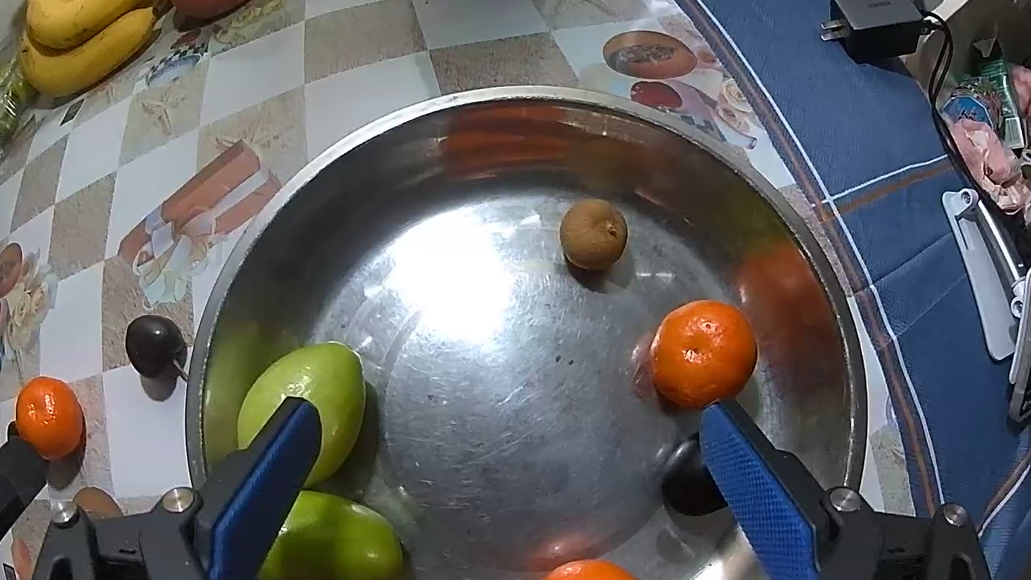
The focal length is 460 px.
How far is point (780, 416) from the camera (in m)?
0.146
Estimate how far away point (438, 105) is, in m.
0.164
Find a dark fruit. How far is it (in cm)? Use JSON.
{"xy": [687, 480], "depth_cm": 12.9}
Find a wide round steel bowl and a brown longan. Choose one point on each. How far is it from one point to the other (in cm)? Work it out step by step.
Wide round steel bowl: pixel (509, 106), depth ≈ 16.6 cm
Brown longan: pixel (592, 232), depth ≈ 15.6 cm
Difference across the image ≈ 5.6 cm
Depth difference = 16.6 - 15.6 = 1.0 cm
Total distance = √(difference across the image² + depth difference²) = √(5.6² + 1.0²) = 5.7 cm
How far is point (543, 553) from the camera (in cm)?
13.8
